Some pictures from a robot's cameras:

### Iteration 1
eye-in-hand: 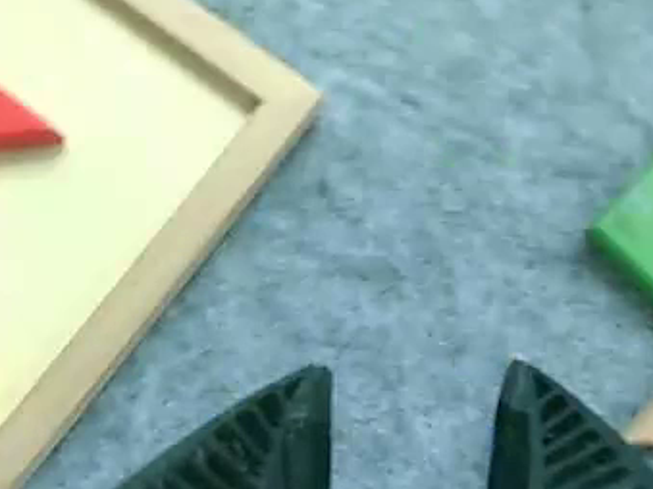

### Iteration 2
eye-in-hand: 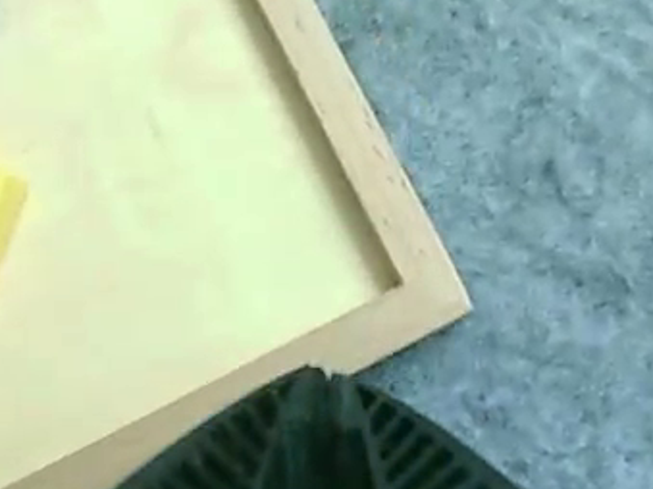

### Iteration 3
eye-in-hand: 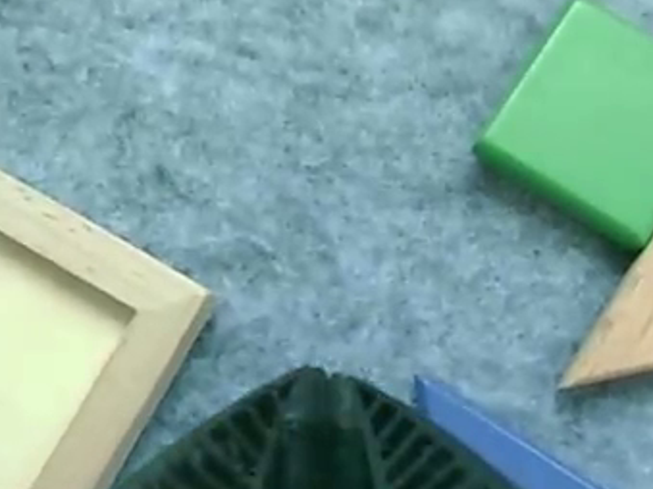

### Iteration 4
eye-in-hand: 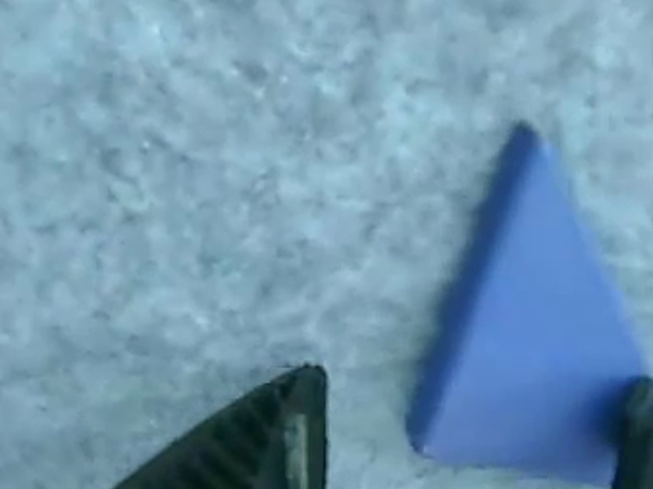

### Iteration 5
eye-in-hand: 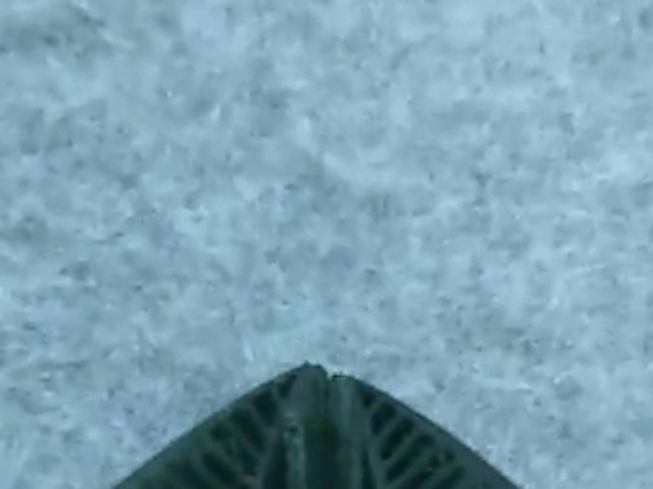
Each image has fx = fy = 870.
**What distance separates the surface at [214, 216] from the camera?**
About 5.4 inches.

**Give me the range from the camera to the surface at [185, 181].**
About 5.4 inches.

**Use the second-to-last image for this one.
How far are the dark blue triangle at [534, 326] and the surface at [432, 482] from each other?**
About 1.3 inches.

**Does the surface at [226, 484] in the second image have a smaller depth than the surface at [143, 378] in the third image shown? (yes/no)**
Yes.

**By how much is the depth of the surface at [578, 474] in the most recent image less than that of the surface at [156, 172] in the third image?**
1.5 inches.

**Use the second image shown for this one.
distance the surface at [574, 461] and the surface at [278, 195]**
About 2.9 inches.

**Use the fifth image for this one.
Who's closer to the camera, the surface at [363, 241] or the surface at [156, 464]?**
The surface at [156, 464].

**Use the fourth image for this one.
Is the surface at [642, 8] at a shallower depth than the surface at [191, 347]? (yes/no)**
Yes.

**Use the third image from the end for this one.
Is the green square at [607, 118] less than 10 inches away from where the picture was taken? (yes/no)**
Yes.

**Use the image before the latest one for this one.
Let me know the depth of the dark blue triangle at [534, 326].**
About 4.6 inches.

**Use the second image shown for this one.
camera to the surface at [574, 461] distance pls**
About 6.1 inches.

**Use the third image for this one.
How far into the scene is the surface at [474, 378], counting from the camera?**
About 6.2 inches.

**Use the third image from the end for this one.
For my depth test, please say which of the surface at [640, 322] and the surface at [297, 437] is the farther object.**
The surface at [640, 322].

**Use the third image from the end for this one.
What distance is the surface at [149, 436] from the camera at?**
About 6.4 inches.

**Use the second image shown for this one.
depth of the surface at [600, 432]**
About 6.1 inches.

